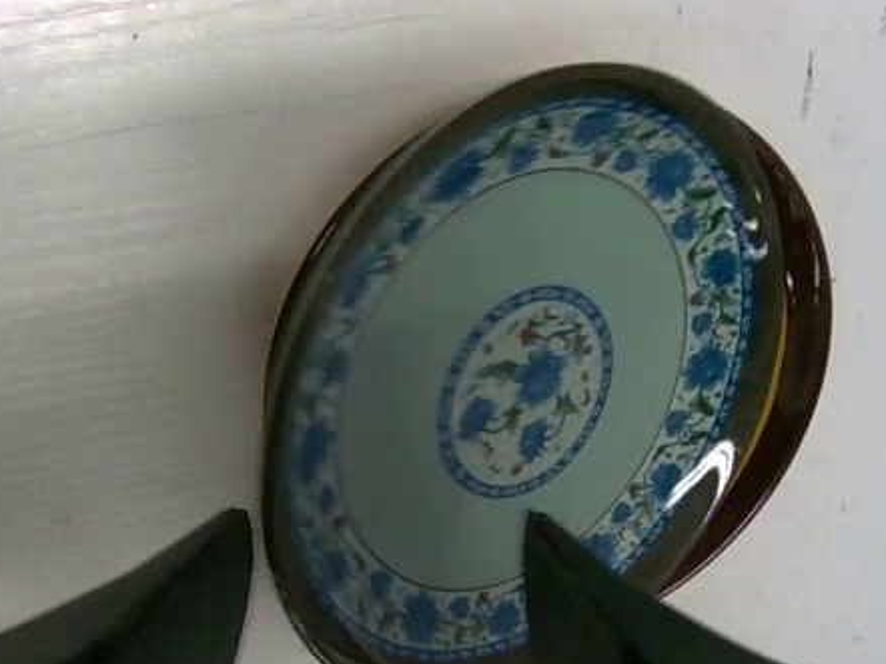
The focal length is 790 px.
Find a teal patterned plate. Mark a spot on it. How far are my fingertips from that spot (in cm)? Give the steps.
Where the fingertips would meet: at (386, 530), depth ≈ 14.9 cm
Teal patterned plate: at (536, 329), depth ≈ 19.6 cm
Ahead = object depth − fingertip depth = 19.6 − 14.9 = 4.7 cm
Right of the fingertips ≈ 3.5 cm
Down from the fingertips ≈ -4.5 cm
Total distance = √(ahead² + right² + down²) = √(4.7² + 3.5² + (-4.5)²) = 7.4 cm
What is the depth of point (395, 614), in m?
0.209
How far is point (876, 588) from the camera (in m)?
0.288
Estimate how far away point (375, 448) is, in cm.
19.5
